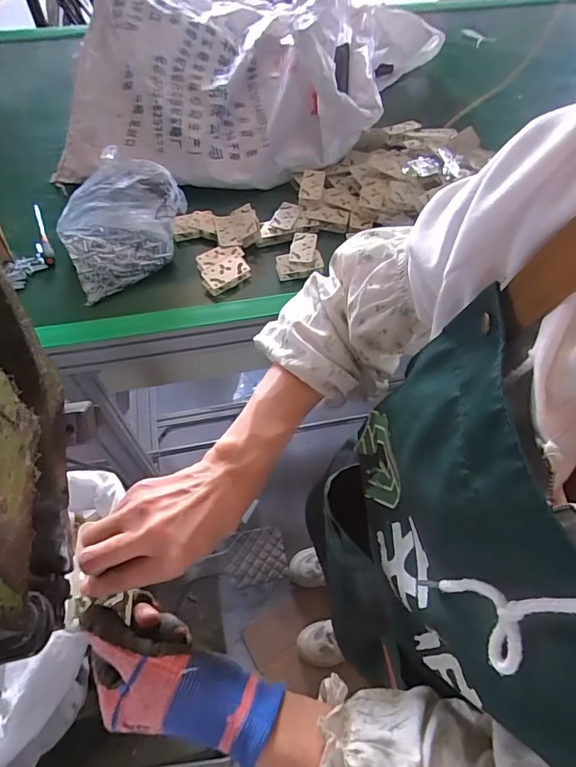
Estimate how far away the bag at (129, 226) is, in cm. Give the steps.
Edges: (64, 247), (181, 189)
Physical size ≈ 22.5 cm
Size in pixels = √((181 − 64)² + (247 − 189)²) = 131 px
Focal length ≈ 460 px
Distance = focal length × physical size / size in pixels = 460 × 22.5 / 131 = 79.0 cm
